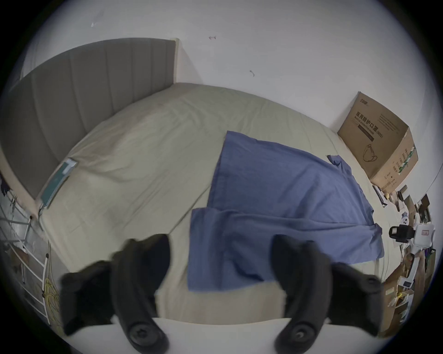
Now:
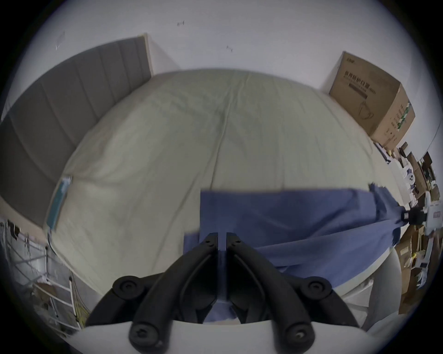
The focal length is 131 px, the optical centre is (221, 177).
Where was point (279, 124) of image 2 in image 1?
[285, 158]
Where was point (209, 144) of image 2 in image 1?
[216, 166]
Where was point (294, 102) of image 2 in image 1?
[304, 137]
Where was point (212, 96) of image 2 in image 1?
[227, 118]
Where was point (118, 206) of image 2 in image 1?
[117, 206]
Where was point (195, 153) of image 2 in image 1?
[202, 172]
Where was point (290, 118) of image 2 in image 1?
[297, 154]
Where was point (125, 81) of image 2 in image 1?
[148, 81]
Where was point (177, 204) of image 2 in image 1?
[176, 218]
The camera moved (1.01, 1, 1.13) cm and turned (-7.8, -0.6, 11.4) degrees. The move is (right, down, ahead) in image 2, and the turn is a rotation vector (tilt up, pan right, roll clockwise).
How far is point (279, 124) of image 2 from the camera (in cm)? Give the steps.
Match in image 1: (285, 158)
Lens distortion: too large to triangulate
Depth by eye ≈ 32.8 cm
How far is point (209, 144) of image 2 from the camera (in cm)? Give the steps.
Match in image 1: (216, 166)
Lens distortion: small
Without the rotation = (216, 166) rotated by (7.8, 0.6, -11.4) degrees = (213, 149)
Shift in y = 149 - 144 = 5 px, too small to triangulate
Depth by eye ≈ 26.5 cm
